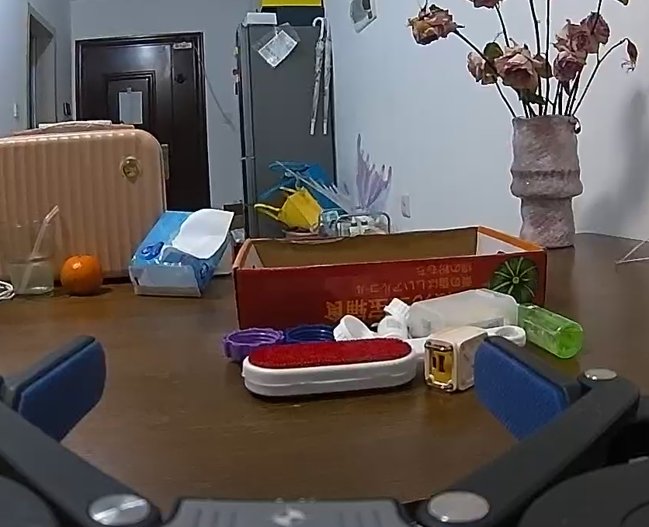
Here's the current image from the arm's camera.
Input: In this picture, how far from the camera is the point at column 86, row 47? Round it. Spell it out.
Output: four hundred sixty-seven centimetres
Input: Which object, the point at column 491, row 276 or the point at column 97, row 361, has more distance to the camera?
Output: the point at column 491, row 276
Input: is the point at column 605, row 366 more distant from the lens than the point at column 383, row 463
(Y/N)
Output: Y
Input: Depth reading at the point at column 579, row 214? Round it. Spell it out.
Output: one hundred twenty-three centimetres
